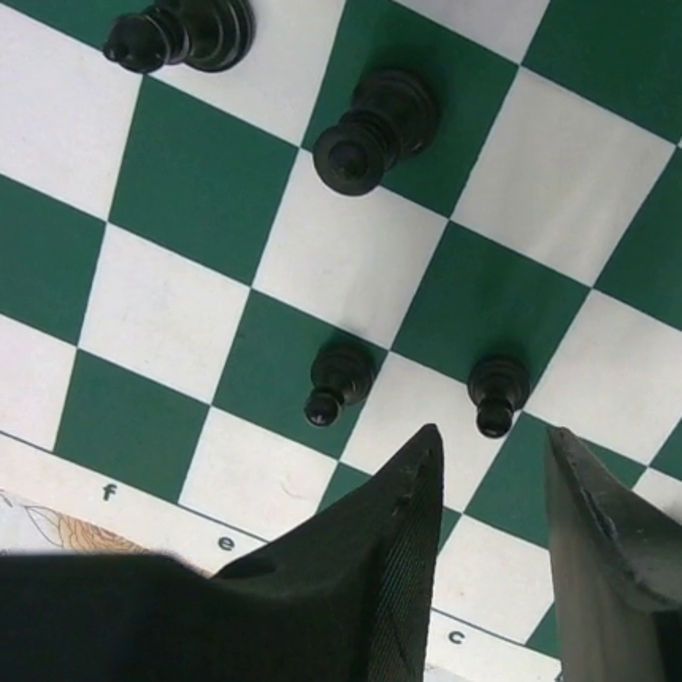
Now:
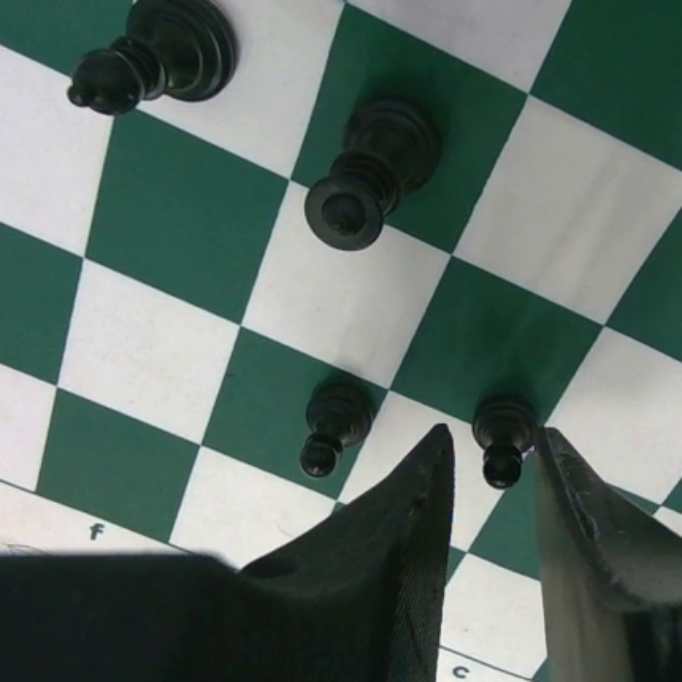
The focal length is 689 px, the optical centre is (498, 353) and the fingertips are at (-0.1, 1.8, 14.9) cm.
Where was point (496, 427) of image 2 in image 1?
[490, 382]
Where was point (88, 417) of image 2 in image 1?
[105, 378]
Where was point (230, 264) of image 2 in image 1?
[243, 228]
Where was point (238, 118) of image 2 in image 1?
[253, 88]
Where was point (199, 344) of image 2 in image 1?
[211, 306]
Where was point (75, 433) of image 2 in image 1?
[92, 394]
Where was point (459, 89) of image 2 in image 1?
[456, 61]
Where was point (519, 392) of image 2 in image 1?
[512, 352]
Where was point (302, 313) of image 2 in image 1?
[309, 276]
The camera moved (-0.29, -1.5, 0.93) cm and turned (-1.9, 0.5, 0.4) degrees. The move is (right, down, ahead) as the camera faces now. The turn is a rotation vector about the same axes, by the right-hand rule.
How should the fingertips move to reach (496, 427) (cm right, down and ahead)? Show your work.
Same point in image 1: (490, 382)
Lens distortion: small
Corrected for the turn = (490, 382) rotated by (1.9, -0.5, -0.4) degrees = (484, 359)
Disparity in y = 359 - 427 = -68 px
Pixels from centre = 359 - 353 = 6 px
Depth = (focal length · move down - pixels from centre · move ahead) / disparity = (689 · (-1.5) - 6 · 0.93) / (-68) = (-1033.5 - 5.58) / (-68) = -1039.08 / (-68) = 15.3 cm
Right of the camera = (x - centre x) · depth / focal length = (496 - 498) · 15.3 / 689 = 0.0 cm
Down from the camera = (y - centre y) · depth / focal length = (427 - 353) · 15.3 / 689 = 1.6 cm
Offset = (right, down, depth) - fingertips = (0.0, 1.6, 15.3) - (-0.1, 1.8, 14.9) = (0.1, -0.2, 0.4) cm
Between the fingers? yes
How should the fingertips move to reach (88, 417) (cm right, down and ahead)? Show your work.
Same point in image 1: (105, 378)
Lens distortion: small
Corrected for the turn = (105, 378) rotated by (1.9, -0.5, -0.4) degrees = (97, 358)
Disparity in y = 358 - 417 = -59 px
Pixels from centre = 358 - 353 = 5 px
Depth = (focal length · move down - pixels from centre · move ahead) / disparity = (689 · (-1.5) - 5 · 0.93) / (-59) = (-1033.5 - 4.65) / (-59) = -1038.15 / (-59) = 17.6 cm
Right of the camera = (x - centre x) · depth / focal length = (88 - 498) · 17.6 / 689 = -10.5 cm
Down from the camera = (y - centre y) · depth / focal length = (417 - 353) · 17.6 / 689 = 1.6 cm
Offset = (right, down, depth) - fingertips = (-10.5, 1.6, 17.6) - (-0.1, 1.8, 14.9) = (-10.4, -0.2, 2.7) cm
Between the fingers? no
